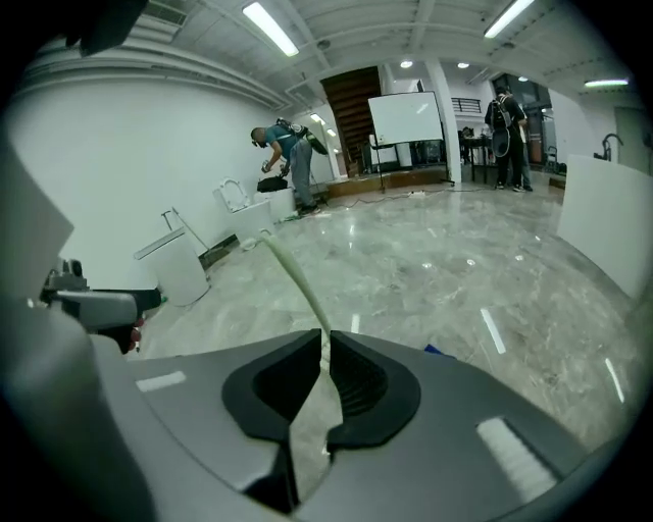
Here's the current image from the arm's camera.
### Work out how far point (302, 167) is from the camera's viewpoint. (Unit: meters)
1.85 metres

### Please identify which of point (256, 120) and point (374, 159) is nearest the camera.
point (256, 120)

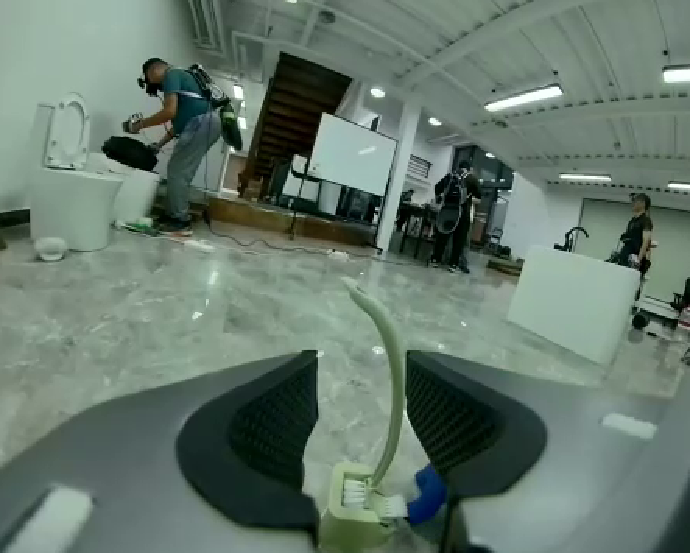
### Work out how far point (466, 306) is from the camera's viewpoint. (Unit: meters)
1.63 metres

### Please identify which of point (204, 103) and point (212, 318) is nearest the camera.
point (212, 318)

